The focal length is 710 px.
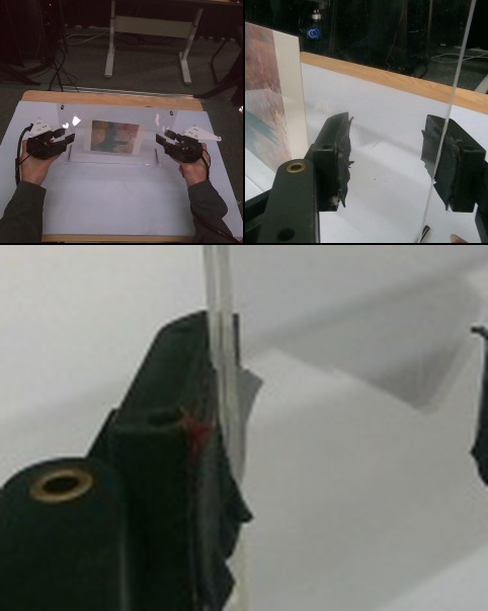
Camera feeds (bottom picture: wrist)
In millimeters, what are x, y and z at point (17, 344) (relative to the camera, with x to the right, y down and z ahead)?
(-87, -33, 280)

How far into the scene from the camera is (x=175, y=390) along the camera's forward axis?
0.281ft

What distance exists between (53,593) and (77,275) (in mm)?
268

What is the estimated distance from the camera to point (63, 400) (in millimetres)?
264

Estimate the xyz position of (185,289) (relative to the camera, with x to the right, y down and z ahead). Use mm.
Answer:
(-25, -61, 308)

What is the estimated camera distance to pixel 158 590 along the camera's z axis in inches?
3.15

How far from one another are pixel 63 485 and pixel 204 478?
1.5 centimetres

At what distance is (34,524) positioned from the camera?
68mm

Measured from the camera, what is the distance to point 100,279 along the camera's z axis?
1.015ft

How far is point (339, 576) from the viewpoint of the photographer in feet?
0.734

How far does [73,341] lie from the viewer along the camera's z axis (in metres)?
0.284

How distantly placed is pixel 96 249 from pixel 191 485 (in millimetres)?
268

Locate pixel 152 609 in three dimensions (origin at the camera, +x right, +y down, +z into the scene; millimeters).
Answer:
(-10, 19, 81)

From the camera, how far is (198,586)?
0.267 ft

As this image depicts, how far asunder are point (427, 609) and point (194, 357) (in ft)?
0.503

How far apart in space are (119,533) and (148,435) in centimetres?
1.3

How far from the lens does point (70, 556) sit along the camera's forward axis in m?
0.064
